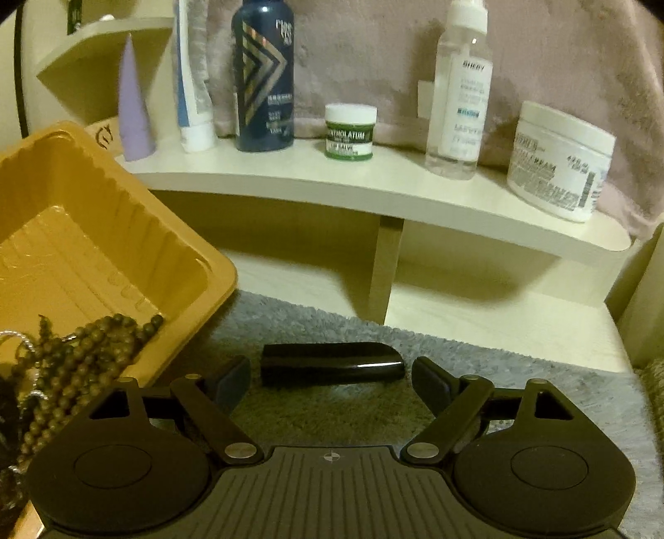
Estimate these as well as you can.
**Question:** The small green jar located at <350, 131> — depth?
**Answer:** Looking through the camera, the small green jar located at <350, 131> is about 163mm away.

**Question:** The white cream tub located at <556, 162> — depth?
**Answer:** Looking through the camera, the white cream tub located at <556, 162> is about 117mm away.

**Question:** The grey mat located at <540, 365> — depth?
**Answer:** Looking through the camera, the grey mat located at <540, 365> is about 167mm away.

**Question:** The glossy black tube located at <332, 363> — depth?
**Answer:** Looking through the camera, the glossy black tube located at <332, 363> is about 159mm away.

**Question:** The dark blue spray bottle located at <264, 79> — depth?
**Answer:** Looking through the camera, the dark blue spray bottle located at <264, 79> is about 158mm away.

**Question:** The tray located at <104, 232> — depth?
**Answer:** Looking through the camera, the tray located at <104, 232> is about 175mm away.

